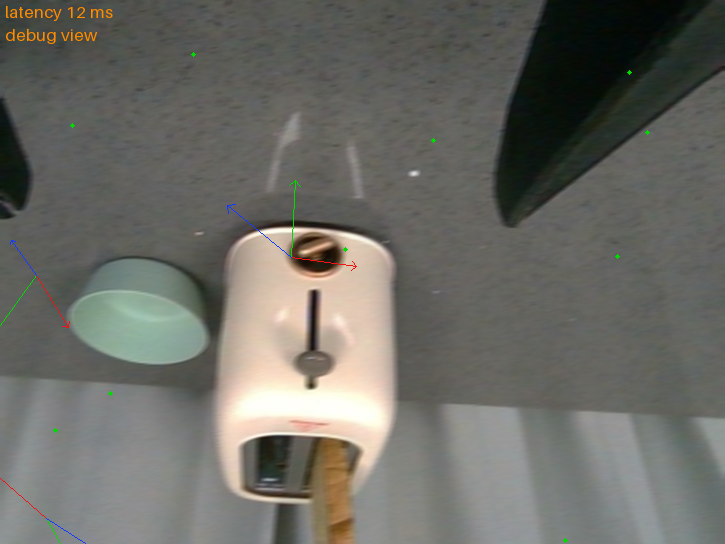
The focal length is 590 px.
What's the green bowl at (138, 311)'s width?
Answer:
113 millimetres
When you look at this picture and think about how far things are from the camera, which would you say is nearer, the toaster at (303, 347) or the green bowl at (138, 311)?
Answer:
The toaster
